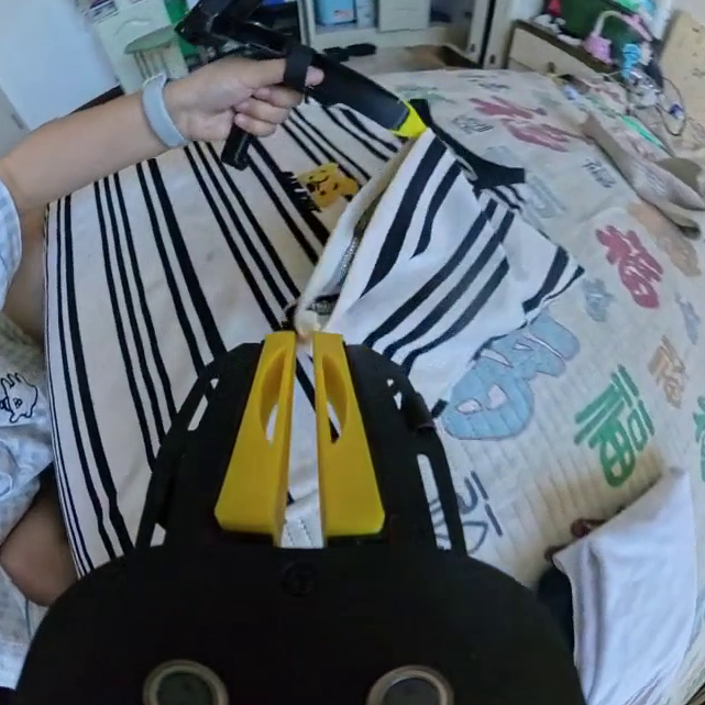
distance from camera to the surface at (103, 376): 247 millimetres
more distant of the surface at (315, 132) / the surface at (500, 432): the surface at (315, 132)
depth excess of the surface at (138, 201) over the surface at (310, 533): 112 millimetres
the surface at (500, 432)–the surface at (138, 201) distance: 512 millimetres
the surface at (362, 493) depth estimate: 66 millimetres
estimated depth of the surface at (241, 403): 83 millimetres
